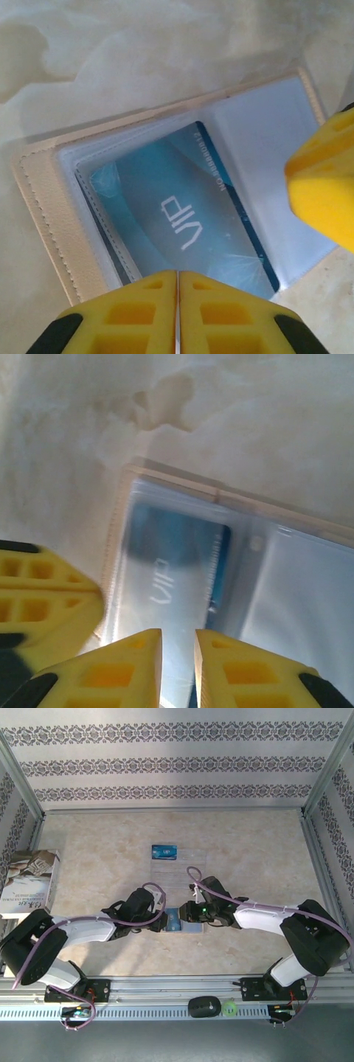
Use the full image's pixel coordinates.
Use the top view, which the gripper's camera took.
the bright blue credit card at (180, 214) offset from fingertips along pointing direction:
0.03 m
